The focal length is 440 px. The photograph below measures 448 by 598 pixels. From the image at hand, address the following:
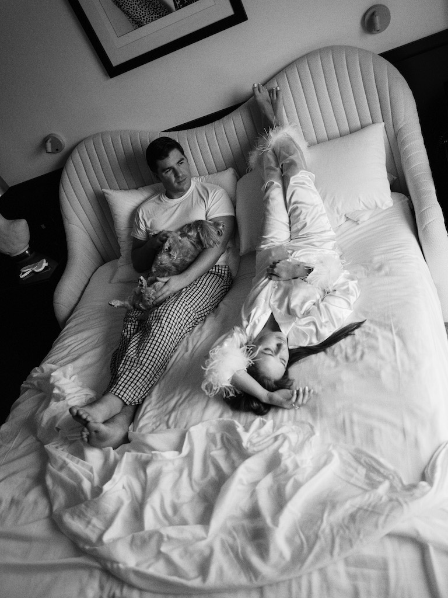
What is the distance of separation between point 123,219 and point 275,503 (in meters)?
1.90

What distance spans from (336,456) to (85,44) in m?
2.56

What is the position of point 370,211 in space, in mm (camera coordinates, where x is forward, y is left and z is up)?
(2137, -718, 427)

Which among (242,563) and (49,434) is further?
(49,434)

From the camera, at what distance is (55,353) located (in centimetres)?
212

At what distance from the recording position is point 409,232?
1965mm

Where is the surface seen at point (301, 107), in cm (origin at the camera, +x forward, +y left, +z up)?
(232, -41, 102)

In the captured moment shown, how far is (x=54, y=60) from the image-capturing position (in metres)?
2.58

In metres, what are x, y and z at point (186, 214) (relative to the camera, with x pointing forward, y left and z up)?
(2.26, 0.19, 0.44)

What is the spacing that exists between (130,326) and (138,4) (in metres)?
1.75

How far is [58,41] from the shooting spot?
252cm

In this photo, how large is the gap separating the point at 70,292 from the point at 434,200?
78.1 inches

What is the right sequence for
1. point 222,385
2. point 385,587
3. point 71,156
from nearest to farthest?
point 385,587 → point 222,385 → point 71,156

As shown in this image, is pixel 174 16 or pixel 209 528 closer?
pixel 209 528

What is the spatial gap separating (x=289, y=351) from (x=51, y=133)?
2201 mm

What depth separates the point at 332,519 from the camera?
1025 mm

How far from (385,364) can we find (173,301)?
951 millimetres

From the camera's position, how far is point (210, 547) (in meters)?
1.06

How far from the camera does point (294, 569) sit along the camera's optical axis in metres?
0.98

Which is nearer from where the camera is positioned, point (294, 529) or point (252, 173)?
point (294, 529)

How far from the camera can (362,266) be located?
184cm

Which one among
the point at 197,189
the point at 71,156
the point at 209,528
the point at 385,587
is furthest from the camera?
the point at 71,156

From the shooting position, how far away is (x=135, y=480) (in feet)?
4.28
